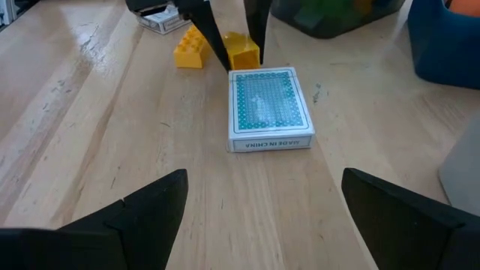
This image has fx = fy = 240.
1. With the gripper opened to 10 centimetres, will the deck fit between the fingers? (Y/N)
Y
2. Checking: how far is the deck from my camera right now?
~20.6 centimetres
